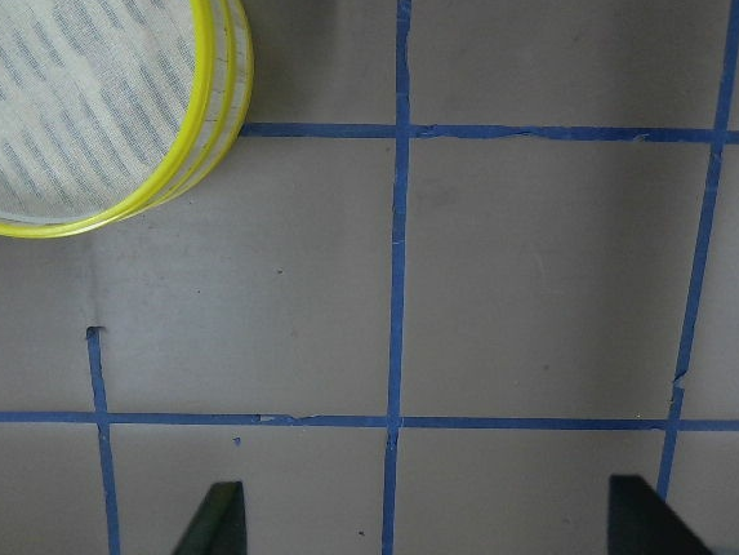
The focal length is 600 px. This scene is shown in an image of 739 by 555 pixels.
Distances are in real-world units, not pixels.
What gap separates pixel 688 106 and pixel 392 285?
0.26 metres

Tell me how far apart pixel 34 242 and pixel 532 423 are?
0.43 metres

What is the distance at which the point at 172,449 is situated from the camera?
51.8cm

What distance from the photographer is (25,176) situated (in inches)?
14.63

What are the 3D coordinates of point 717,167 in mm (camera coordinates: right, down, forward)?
(265, -84, 447)

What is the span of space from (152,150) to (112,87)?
0.04 m

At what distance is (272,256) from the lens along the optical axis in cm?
47.2

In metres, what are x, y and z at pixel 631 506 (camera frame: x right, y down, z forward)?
(0.058, 0.051, 0.131)

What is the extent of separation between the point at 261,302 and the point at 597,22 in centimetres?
32.8

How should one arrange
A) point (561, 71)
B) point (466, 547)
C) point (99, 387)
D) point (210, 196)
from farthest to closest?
1. point (466, 547)
2. point (99, 387)
3. point (210, 196)
4. point (561, 71)

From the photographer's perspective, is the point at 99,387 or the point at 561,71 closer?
the point at 561,71

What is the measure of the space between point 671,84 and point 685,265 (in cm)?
14.0

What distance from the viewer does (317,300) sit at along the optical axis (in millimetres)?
480

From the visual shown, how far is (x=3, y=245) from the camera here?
473mm

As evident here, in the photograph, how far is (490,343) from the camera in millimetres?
488

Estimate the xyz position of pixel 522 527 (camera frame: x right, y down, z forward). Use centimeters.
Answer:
(13.7, 22.4, 53.3)

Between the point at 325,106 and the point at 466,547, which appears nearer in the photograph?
the point at 325,106

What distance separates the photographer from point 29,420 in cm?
51.3

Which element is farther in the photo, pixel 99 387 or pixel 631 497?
pixel 99 387

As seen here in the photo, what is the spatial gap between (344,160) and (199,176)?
10.8cm

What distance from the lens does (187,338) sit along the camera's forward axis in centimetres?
49.1

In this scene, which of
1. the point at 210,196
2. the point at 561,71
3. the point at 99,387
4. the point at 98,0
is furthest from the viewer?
the point at 99,387

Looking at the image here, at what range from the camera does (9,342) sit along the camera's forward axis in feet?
1.62
